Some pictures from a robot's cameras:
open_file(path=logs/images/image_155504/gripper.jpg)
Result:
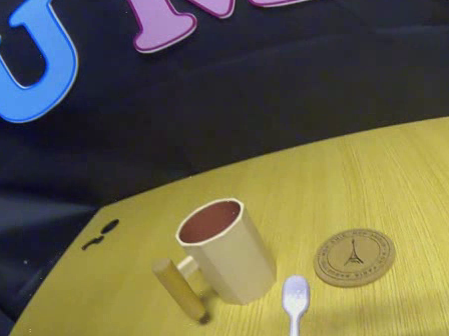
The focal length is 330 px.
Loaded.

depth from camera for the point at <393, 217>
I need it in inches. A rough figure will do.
Approx. 13 inches
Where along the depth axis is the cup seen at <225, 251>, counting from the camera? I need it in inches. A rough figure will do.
Approx. 11 inches
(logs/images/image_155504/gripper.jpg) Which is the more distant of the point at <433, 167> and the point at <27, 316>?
The point at <27, 316>
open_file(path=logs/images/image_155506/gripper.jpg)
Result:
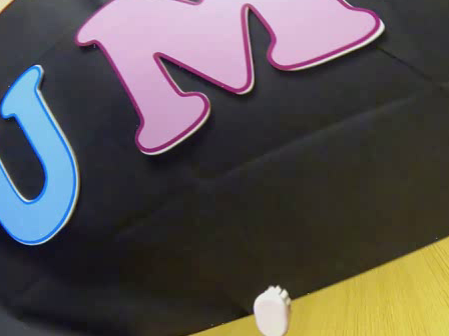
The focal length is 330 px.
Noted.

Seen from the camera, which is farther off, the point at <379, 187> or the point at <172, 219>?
The point at <172, 219>
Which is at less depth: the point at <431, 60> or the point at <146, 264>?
The point at <431, 60>
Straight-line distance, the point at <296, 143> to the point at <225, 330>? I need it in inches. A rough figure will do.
Approx. 15 inches
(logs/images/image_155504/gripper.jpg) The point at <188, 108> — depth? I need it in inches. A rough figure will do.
Approx. 25 inches
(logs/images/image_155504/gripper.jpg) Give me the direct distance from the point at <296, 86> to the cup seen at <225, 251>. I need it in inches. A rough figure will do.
Approx. 16 inches
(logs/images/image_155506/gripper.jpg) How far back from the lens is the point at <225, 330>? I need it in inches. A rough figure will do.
Approx. 19 inches
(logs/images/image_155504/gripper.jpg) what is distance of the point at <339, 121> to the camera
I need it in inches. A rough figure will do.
Approx. 24 inches
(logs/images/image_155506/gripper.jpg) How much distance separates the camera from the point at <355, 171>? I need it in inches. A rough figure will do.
Approx. 16 inches
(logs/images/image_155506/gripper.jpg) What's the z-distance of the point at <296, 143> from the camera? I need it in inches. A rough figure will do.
Approx. 16 inches
